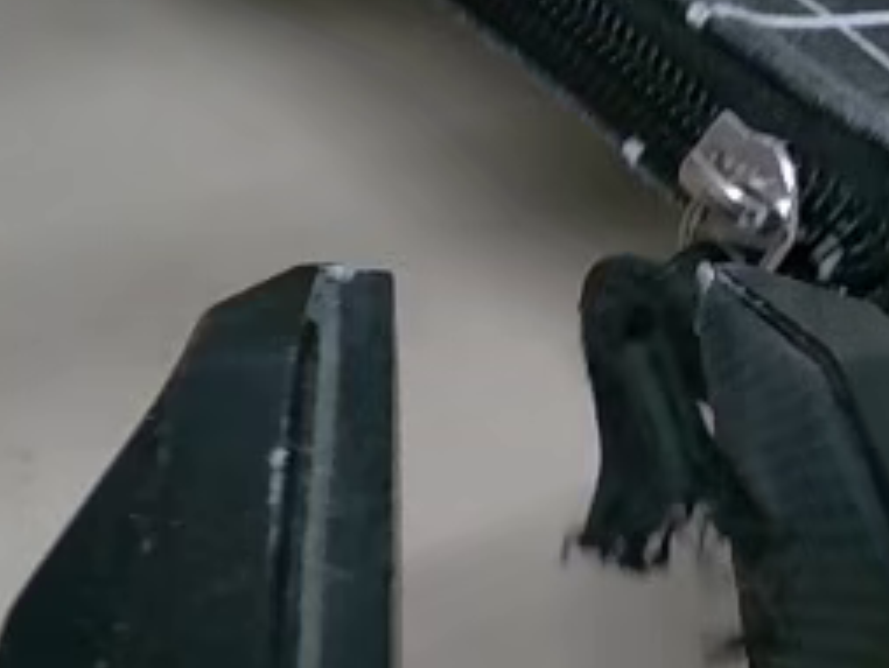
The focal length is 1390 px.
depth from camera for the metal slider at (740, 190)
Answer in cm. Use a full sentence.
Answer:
From where the picture was taken, the metal slider at (740, 190) is about 12.3 cm away.
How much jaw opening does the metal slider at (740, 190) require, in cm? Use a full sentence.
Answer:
The metal slider at (740, 190) measures 1.1 cm across.
